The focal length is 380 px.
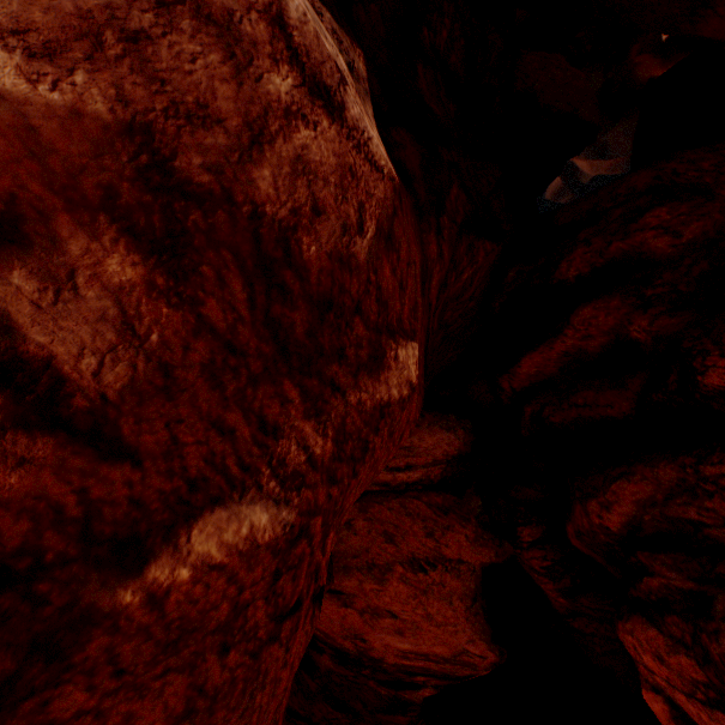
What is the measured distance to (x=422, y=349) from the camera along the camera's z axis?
512 cm

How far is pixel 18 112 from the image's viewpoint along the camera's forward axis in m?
1.46

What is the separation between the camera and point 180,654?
2.24m

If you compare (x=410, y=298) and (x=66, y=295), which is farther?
(x=410, y=298)

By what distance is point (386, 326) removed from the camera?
11.9ft

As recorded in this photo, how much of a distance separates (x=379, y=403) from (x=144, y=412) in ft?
6.62

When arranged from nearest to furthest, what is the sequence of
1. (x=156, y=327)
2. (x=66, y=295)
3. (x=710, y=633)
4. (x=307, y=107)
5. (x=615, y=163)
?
(x=66, y=295), (x=156, y=327), (x=307, y=107), (x=710, y=633), (x=615, y=163)

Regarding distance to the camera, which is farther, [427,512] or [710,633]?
[427,512]

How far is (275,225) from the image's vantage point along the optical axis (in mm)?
2437

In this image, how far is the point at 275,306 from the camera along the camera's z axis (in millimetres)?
2544

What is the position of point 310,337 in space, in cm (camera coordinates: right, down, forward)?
(-38, -19, 286)

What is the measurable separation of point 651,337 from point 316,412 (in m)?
4.95

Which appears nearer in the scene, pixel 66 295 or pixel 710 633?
pixel 66 295

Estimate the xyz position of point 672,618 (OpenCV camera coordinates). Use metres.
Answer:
(3.55, 2.93, 4.40)

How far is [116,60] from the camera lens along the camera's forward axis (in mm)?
1752

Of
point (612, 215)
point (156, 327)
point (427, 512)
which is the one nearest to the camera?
point (156, 327)

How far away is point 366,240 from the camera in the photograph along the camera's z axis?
3.12 metres

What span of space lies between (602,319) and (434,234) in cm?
299

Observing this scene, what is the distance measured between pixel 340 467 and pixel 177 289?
6.33ft

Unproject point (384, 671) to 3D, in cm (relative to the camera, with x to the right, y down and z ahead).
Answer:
(50, 710, 895)

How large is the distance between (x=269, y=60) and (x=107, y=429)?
2.39 metres

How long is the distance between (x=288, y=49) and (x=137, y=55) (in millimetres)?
1156

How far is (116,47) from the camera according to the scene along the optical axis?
1.76 meters
